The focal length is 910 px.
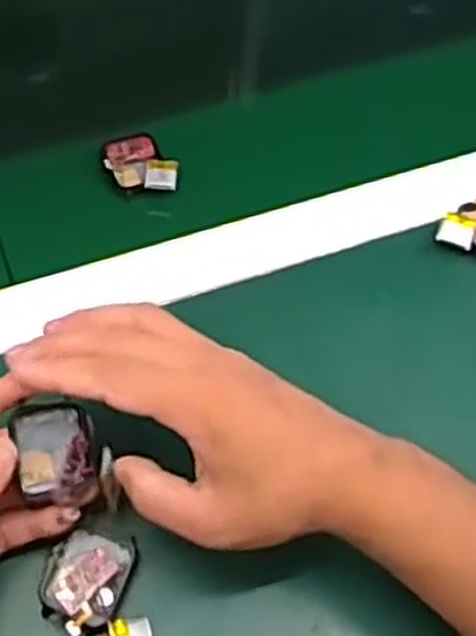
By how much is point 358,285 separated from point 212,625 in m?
0.20

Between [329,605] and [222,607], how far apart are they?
51 millimetres

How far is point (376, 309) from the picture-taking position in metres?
0.54

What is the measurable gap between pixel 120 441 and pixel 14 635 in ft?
0.33

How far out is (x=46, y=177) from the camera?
567 millimetres

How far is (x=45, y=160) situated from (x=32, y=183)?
1.8 centimetres

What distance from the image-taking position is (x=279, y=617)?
18.08 inches

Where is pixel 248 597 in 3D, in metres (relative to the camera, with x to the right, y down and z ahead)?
(0.004, 0.131, 0.463)

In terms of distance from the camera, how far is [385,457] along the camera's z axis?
0.41 metres

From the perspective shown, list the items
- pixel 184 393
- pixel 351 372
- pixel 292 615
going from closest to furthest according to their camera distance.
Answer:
pixel 184 393
pixel 292 615
pixel 351 372

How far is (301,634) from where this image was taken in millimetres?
455

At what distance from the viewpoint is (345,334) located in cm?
52.8

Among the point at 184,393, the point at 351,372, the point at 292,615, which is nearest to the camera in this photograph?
the point at 184,393

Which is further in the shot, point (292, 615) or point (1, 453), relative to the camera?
point (292, 615)

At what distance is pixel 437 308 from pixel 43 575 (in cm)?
25.8

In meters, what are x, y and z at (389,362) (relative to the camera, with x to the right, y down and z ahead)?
(0.083, 0.023, 0.523)

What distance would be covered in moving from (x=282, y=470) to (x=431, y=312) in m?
0.18

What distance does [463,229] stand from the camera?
55.2cm

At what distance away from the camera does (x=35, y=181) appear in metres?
0.57

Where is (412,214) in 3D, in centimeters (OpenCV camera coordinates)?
(10.6, -6.5, 56.4)

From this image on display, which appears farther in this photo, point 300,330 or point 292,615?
point 300,330

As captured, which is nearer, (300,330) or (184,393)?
(184,393)

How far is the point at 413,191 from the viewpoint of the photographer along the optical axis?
582mm
